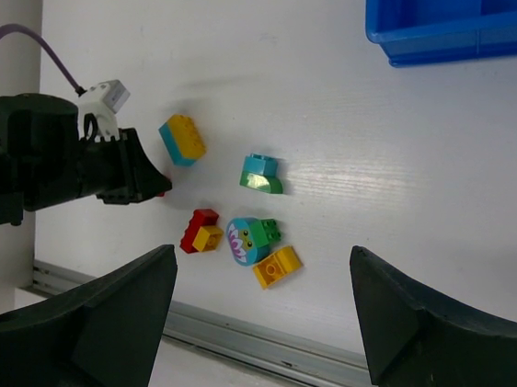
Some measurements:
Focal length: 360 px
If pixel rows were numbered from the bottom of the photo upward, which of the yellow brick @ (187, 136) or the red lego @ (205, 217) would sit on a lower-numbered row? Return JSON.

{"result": "the red lego"}

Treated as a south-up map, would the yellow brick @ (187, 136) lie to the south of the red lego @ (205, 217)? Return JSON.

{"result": "yes"}

